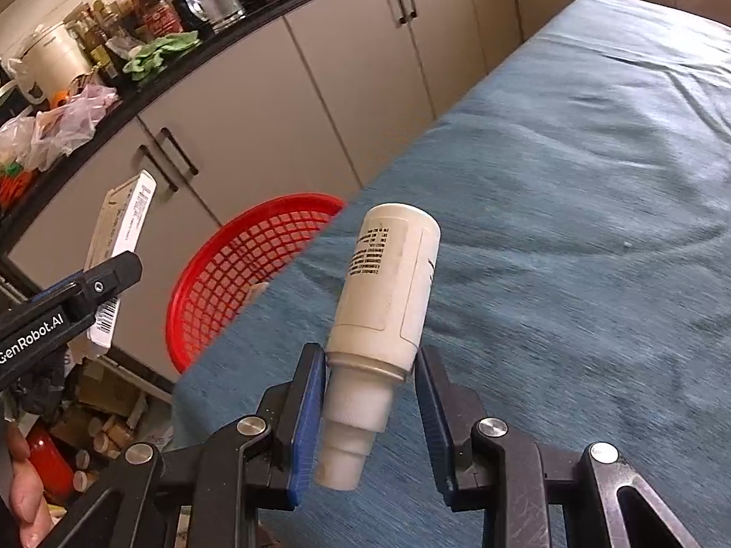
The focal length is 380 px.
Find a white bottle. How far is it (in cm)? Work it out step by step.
Location: (374, 338)
Opposite edges: (330, 335), (413, 359)
Apparent span = sqrt((413 - 330)**2 + (359 - 335)**2) = 86 px
Real span ~ 2.7 cm
Distance = focal length * real span / apparent span = 380 * 2.7 / 86 = 11.9 cm
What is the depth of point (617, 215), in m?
0.165
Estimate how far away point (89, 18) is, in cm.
60.4
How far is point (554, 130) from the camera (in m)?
0.219
